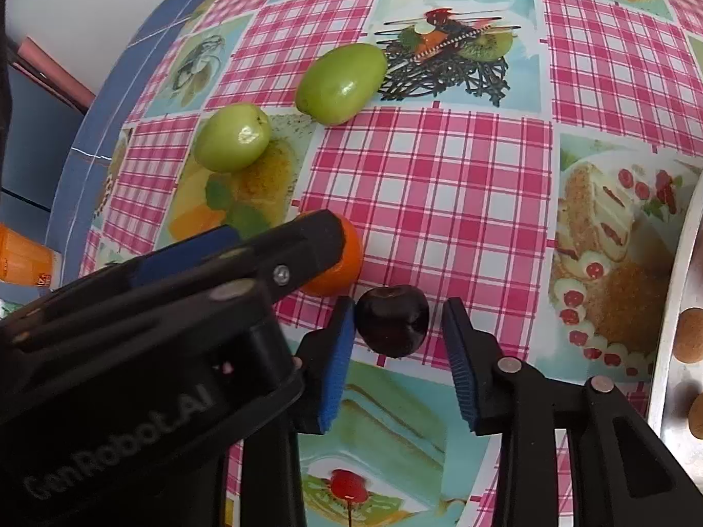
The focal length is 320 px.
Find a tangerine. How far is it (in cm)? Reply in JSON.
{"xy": [337, 278], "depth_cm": 12.4}
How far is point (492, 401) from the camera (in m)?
0.07
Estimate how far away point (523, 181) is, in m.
0.14
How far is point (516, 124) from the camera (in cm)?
14.5
